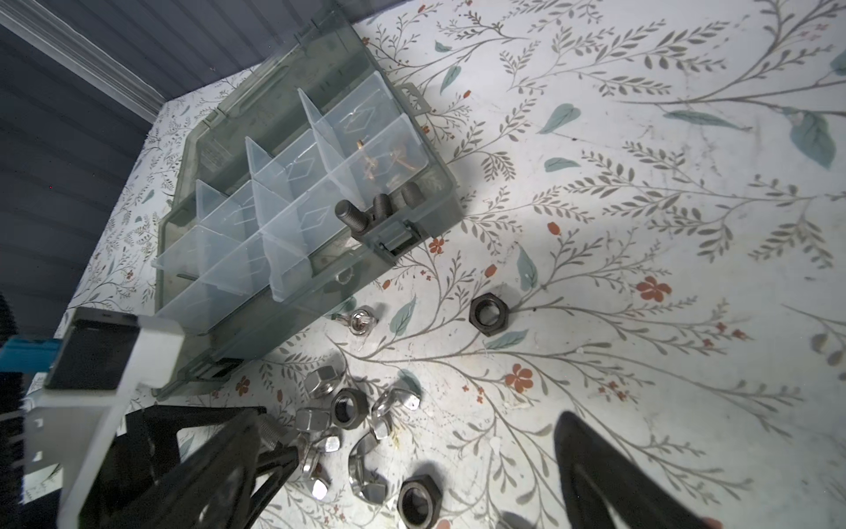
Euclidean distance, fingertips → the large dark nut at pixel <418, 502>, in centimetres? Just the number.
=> 12.7
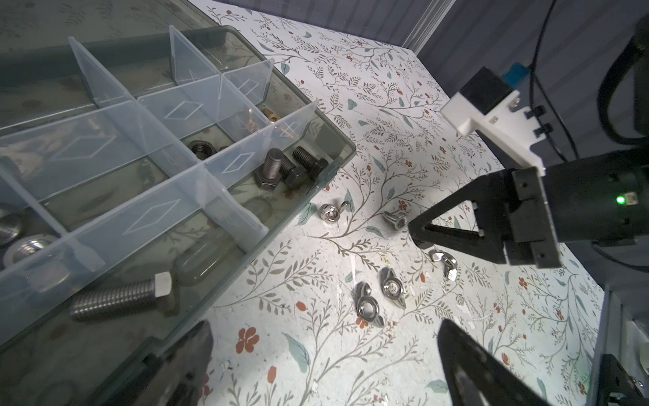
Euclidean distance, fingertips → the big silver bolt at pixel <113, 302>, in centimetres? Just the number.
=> 12.9
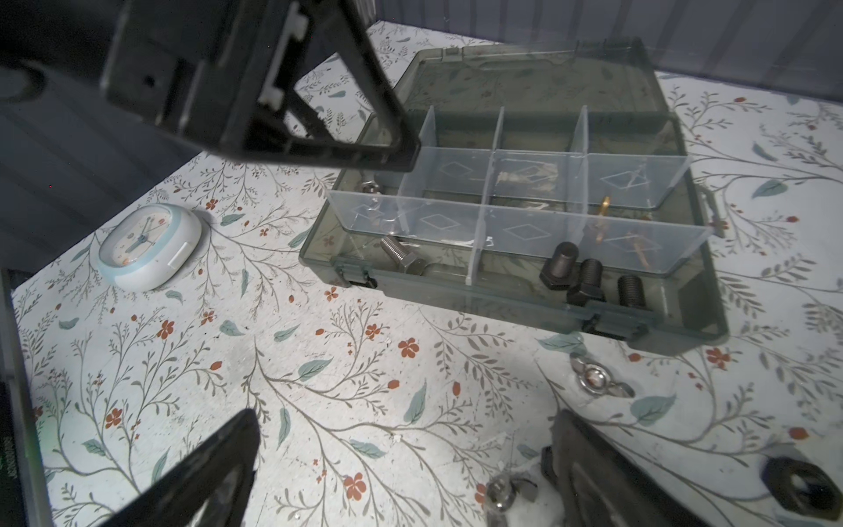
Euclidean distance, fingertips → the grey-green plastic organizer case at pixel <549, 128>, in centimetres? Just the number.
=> 29.4
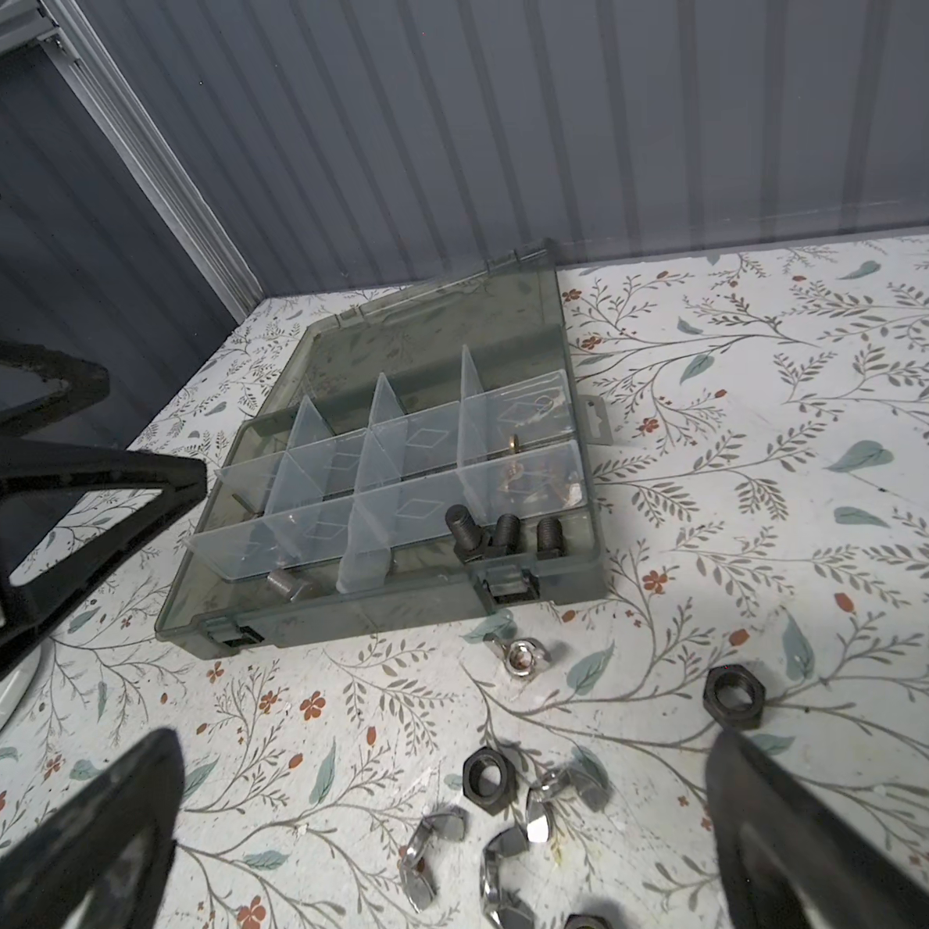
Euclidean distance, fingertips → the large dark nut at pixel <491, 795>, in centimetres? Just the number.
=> 17.9
